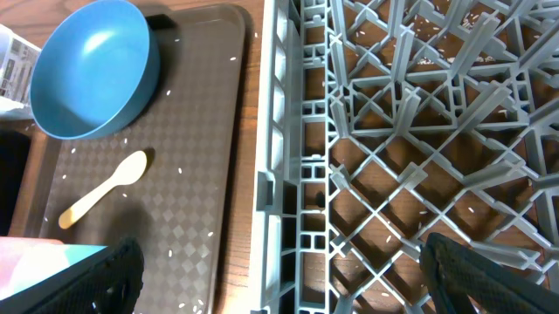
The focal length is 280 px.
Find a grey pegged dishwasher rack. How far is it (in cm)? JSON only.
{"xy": [288, 169], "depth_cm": 25.7}
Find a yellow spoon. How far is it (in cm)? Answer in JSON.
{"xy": [131, 169], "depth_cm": 36.0}
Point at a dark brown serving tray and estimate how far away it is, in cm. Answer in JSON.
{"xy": [163, 209], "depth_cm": 33.9}
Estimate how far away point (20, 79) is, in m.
0.413
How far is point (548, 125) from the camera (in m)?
0.231
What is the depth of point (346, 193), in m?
0.282
